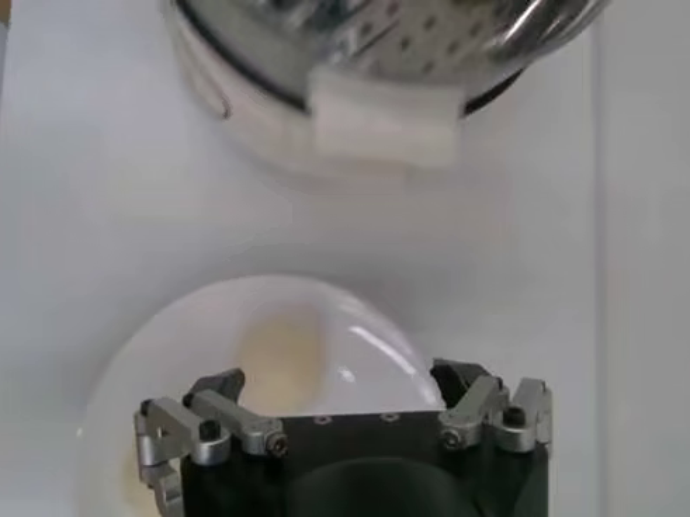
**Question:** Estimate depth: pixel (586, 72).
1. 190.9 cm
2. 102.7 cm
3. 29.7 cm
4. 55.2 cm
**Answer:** 4.

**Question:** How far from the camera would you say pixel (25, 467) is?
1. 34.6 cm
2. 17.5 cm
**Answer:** 1.

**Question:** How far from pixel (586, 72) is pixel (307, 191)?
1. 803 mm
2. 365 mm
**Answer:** 2.

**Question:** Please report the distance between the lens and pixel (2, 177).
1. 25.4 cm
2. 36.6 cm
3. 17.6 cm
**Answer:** 2.

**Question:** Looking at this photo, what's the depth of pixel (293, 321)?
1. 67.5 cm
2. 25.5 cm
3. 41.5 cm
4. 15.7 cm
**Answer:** 3.

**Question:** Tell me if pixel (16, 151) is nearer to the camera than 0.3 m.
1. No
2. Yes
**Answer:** 1.

